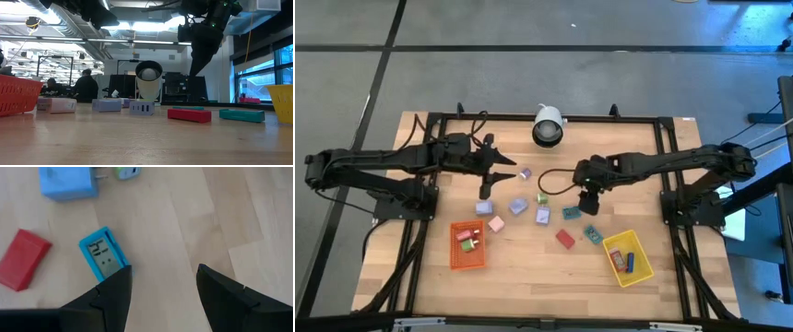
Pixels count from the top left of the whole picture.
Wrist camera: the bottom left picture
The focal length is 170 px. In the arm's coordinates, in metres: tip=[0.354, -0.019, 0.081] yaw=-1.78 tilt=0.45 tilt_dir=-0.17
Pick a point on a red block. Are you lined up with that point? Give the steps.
Red block: at (20, 260)
Going straight down, the gripper lands at: (160, 266)
Offset right in the image: about -0.154 m
Offset up in the image: about 0.007 m
Image right, in the arm's axes = (cos(yaw), sin(yaw)) = (cos(-1.78), sin(-1.78)) = (-0.208, -0.978)
Image up, in the arm's axes = (-sin(yaw), cos(yaw)) = (0.978, -0.208)
Move = offset right * image right + offset up * image up = -0.154 * (-0.208, -0.978) + 0.007 * (0.978, -0.208) = (0.039, 0.149) m
New position = tip + move = (0.354, -0.019) + (0.039, 0.149) = (0.393, 0.130) m
Distance to move = sqrt(0.039^2 + 0.149^2) = 0.154 m
Lined up (within 0.02 m)? 0.154 >= 0.02, so no
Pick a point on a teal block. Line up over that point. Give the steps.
Teal block: at (103, 260)
Going straight down, the gripper lands at: (160, 266)
Offset right in the image: about -0.064 m
Offset up in the image: about 0.007 m
Image right, in the arm's axes = (cos(yaw), sin(yaw)) = (cos(-1.78), sin(-1.78)) = (-0.208, -0.978)
Image up, in the arm's axes = (-sin(yaw), cos(yaw)) = (0.978, -0.208)
Move = offset right * image right + offset up * image up = -0.064 * (-0.208, -0.978) + 0.007 * (0.978, -0.208) = (0.020, 0.061) m
New position = tip + move = (0.354, -0.019) + (0.020, 0.061) = (0.374, 0.042) m
Distance to move = sqrt(0.020^2 + 0.061^2) = 0.064 m
Lined up before moving (within 0.02 m)? 0.064 >= 0.02, so no
